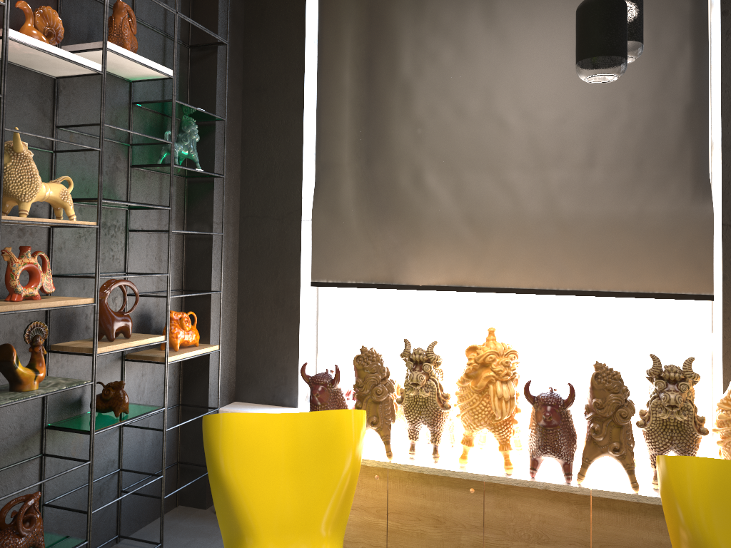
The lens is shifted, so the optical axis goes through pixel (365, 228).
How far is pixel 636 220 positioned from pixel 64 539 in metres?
3.05

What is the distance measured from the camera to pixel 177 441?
12.2ft

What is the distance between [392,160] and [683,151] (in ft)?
5.01

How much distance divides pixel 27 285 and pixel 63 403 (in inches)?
26.5

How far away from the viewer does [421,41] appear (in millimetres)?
3658

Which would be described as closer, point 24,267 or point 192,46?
point 24,267

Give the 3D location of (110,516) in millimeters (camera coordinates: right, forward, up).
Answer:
(-1291, 3194, -1461)

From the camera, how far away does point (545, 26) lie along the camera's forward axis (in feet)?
11.3

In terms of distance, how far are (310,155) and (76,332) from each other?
1.73 meters

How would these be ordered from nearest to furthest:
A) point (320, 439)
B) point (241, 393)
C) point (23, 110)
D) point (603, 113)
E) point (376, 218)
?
point (320, 439) < point (23, 110) < point (603, 113) < point (376, 218) < point (241, 393)

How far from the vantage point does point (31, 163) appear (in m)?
2.46

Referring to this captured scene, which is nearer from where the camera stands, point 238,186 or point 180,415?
point 180,415

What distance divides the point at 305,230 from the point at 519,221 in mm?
1306

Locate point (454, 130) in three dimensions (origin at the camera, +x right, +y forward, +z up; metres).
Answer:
(0.50, 3.58, 0.55)

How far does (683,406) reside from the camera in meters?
2.58

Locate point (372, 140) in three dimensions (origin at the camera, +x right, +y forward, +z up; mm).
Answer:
(44, 3732, 516)

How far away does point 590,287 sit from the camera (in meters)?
3.32

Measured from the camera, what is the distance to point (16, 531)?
244 centimetres

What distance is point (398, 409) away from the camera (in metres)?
3.26

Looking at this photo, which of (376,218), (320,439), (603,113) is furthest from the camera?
(376,218)

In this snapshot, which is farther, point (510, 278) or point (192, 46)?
point (192, 46)

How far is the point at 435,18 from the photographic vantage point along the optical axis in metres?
3.64

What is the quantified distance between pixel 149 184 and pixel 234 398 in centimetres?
145
